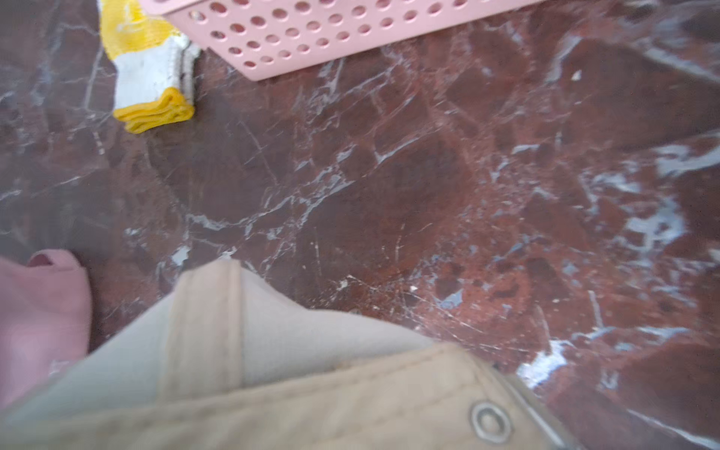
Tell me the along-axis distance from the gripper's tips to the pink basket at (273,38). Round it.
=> 14 cm
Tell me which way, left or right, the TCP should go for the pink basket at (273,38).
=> Left
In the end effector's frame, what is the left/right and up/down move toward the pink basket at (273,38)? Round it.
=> Left: 5 cm, up: 12 cm
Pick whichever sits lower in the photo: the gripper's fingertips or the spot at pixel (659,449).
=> The spot at pixel (659,449)
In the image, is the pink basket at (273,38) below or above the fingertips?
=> Above
